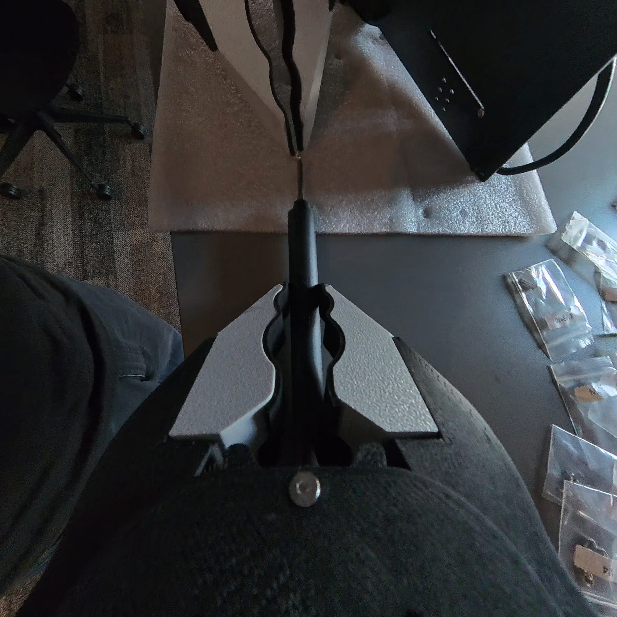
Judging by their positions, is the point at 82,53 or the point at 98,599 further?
the point at 82,53

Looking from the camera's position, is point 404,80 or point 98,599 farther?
point 404,80

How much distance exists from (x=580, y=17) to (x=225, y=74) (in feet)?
0.65

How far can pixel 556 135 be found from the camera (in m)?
0.23

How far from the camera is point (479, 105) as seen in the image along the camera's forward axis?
0.16 m

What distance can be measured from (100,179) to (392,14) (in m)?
1.56

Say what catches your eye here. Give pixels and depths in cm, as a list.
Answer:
- black precision screwdriver [302, 254]: 14.4 cm
- screw [297, 154]: 17.9 cm
- dark grey mat [417, 300]: 16.9 cm
- white foam sheet [384, 167]: 18.8 cm

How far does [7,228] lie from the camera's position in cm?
115.0

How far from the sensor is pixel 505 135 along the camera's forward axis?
0.16 m

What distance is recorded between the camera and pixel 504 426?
6.10 inches

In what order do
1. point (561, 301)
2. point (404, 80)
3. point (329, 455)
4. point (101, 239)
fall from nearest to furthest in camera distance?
point (329, 455)
point (561, 301)
point (404, 80)
point (101, 239)

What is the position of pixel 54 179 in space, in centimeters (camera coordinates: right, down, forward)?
(-120.5, -61.0, 122.8)

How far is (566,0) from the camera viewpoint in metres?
0.10

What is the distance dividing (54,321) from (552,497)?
0.39 metres

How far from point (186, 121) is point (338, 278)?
14.8 centimetres

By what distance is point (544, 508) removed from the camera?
0.15 m

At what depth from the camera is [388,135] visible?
0.642 feet

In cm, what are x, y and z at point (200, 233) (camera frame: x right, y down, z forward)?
(-6.7, -4.6, 16.0)
